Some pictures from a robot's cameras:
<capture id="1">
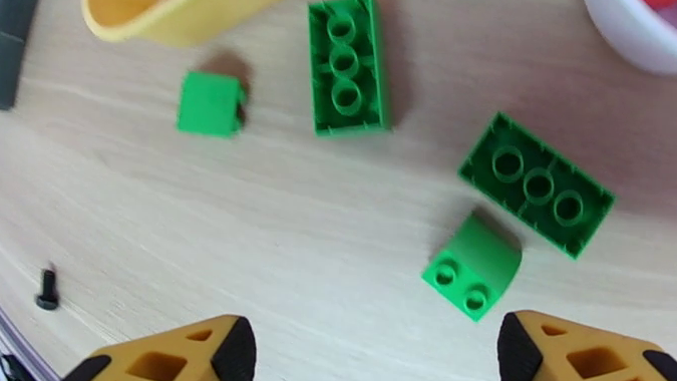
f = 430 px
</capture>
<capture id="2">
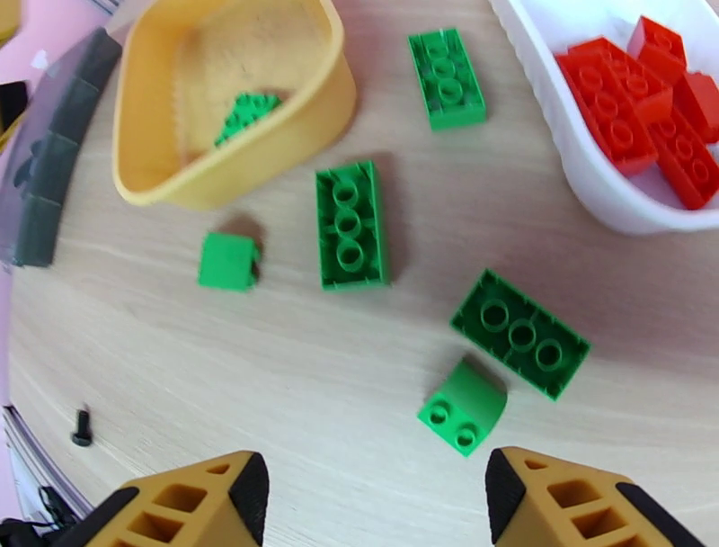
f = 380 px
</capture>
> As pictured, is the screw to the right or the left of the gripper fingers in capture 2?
left
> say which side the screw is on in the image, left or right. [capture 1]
left
